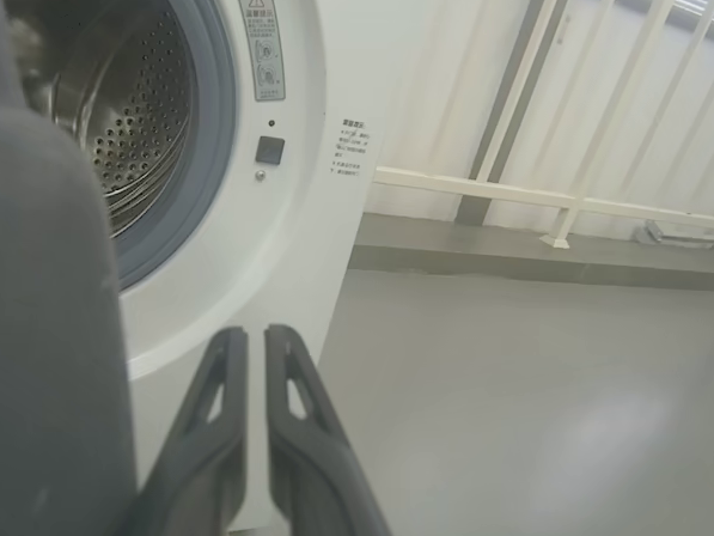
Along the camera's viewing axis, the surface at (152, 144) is 442 millimetres out.
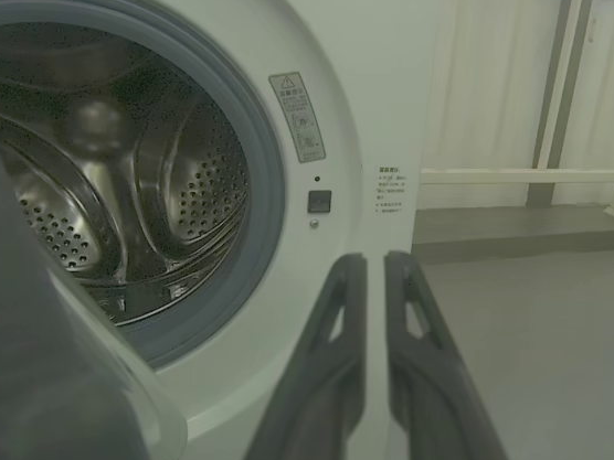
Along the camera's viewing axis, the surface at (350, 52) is 435 millimetres out.
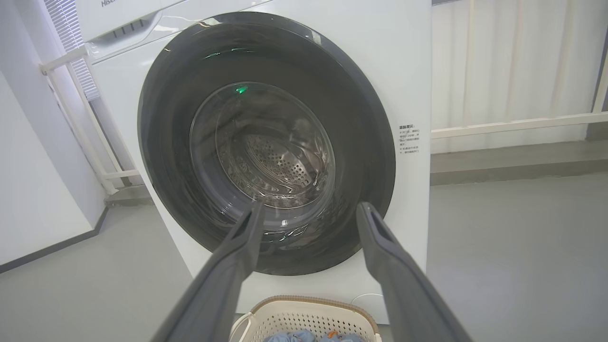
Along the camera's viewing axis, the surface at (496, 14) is 883 millimetres out.
